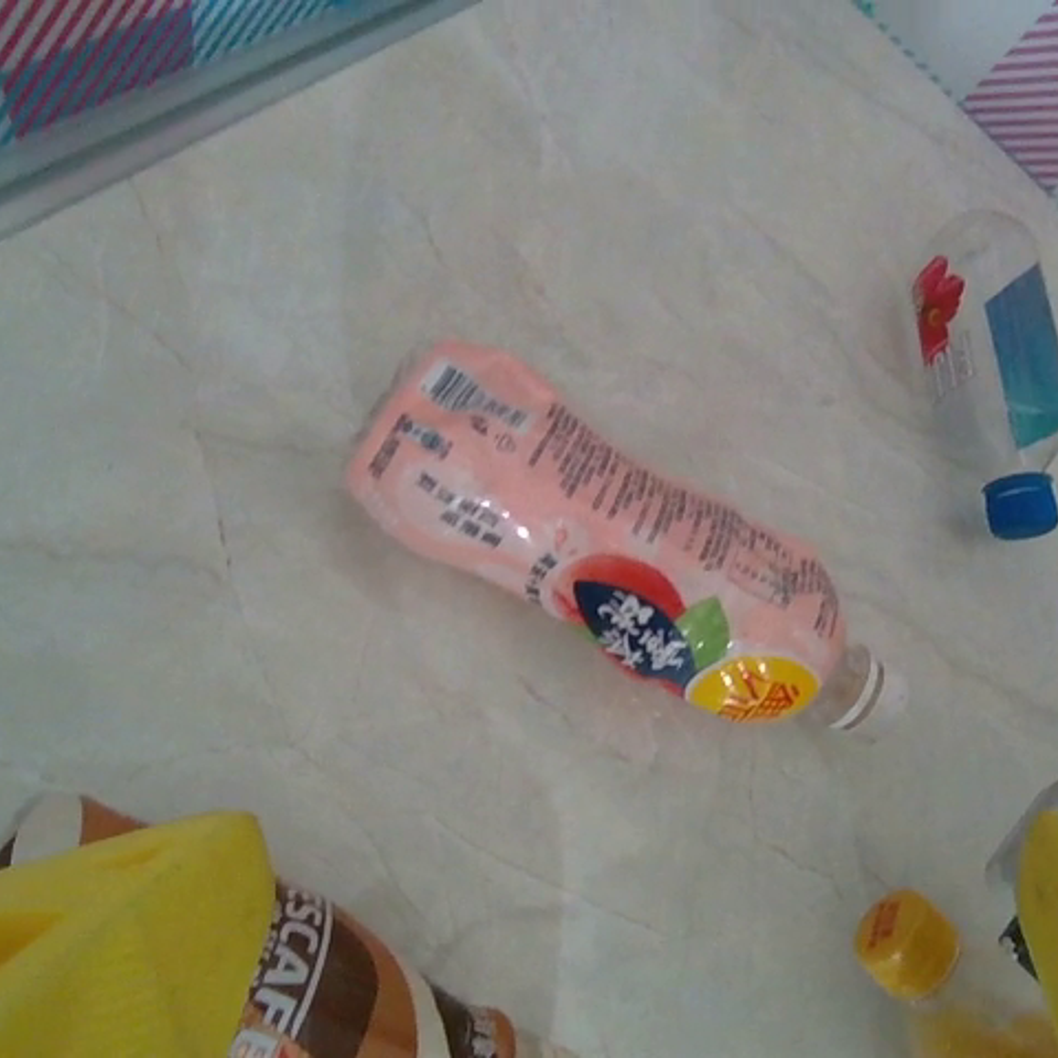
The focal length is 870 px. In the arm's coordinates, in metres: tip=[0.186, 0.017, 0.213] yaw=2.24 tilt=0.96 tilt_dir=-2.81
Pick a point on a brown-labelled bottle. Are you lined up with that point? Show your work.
Brown-labelled bottle: pixel (320, 992)
Going straight down, the gripper lands at: (355, 904)
Offset right in the picture ≈ -0.013 m
Offset up in the picture ≈ -0.020 m
Picture right, in the arm's axes = (cos(yaw), sin(yaw)) = (cos(2.24), sin(2.24)) = (-0.620, 0.784)
Picture up, in the arm's axes = (-sin(yaw), cos(yaw)) = (-0.784, -0.620)
Move = offset right × picture right + offset up × picture up = -0.013 × (-0.620, 0.784) + (-0.020) × (-0.784, -0.620) = (0.024, 0.002) m
Goal = tip + move = (0.186, 0.017) + (0.024, 0.002) = (0.210, 0.019) m
Distance to move = √(0.024² + 0.002²) = 0.024 m
Lined up (within 0.02 m)? 0.024 ≥ 0.02, so no
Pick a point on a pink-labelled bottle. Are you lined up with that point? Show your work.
Pink-labelled bottle: pixel (607, 552)
Going straight down, the gripper lands at: (355, 904)
Offset right in the picture ≈ 0.056 m
Offset up in the picture ≈ 0.101 m
Picture right, in the arm's axes = (cos(yaw), sin(yaw)) = (cos(2.24), sin(2.24)) = (-0.620, 0.784)
Picture up, in the arm's axes = (-sin(yaw), cos(yaw)) = (-0.784, -0.620)
Move = offset right × picture right + offset up × picture up = 0.056 × (-0.620, 0.784) + 0.101 × (-0.784, -0.620) = (-0.114, -0.019) m
Goal = tip + move = (0.186, 0.017) + (-0.114, -0.019) = (0.072, -0.002) m
Distance to move = √((-0.114)² + (-0.019)²) = 0.116 m
Lined up (within 0.02 m)? 0.116 ≥ 0.02, so no
